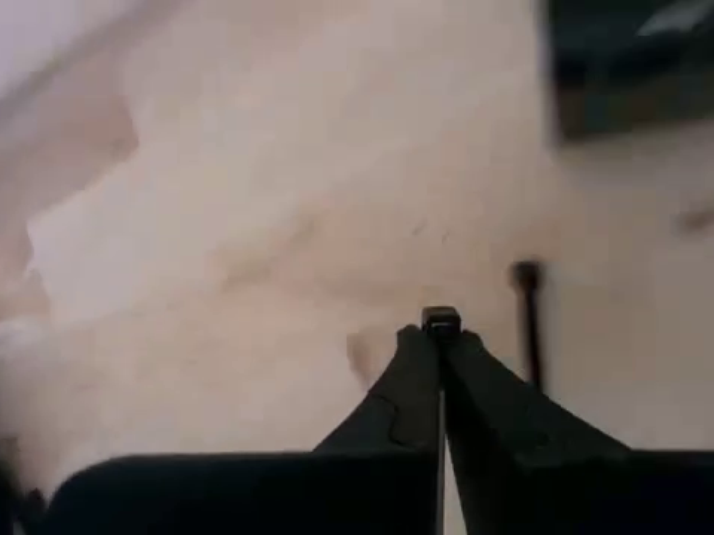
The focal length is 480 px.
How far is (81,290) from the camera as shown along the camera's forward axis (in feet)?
0.608

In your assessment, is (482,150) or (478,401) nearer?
(478,401)

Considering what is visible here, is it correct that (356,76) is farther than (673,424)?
Yes

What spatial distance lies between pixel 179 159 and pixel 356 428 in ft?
0.433

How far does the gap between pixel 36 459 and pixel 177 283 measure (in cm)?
9.9

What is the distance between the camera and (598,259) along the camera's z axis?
114mm

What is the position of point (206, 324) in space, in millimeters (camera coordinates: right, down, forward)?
(-49, 19, 162)

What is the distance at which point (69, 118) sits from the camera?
0.187m

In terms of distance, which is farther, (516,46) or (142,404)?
(142,404)

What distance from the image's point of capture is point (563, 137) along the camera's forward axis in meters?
0.117

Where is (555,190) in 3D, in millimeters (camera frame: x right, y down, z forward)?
(50, -19, 118)

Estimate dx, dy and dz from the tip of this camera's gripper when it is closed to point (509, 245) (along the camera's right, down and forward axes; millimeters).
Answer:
(20, -26, 14)

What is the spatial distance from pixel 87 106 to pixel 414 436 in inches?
7.09

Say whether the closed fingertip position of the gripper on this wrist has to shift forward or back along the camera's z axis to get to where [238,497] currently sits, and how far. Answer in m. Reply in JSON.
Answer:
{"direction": "back", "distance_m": 0.072}

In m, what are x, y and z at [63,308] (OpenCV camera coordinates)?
(-0.110, 0.015, 0.189)

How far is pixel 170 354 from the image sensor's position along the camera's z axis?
168 millimetres

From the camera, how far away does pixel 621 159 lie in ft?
0.366

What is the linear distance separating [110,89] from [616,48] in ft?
0.539

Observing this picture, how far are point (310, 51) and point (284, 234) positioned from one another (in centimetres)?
5.5

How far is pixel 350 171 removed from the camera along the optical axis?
5.54 inches

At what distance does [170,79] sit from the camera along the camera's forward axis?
167 mm

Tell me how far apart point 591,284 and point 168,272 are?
0.436 ft

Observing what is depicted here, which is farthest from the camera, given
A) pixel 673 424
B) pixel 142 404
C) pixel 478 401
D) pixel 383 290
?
pixel 142 404

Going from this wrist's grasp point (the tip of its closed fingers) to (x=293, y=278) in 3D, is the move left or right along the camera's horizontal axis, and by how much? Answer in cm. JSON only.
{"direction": "left", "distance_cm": 3.8}

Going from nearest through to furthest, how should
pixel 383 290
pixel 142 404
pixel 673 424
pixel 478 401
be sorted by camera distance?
pixel 478 401, pixel 673 424, pixel 383 290, pixel 142 404

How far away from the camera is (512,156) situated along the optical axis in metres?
0.122

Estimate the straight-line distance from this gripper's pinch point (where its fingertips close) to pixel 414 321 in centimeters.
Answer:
2.6
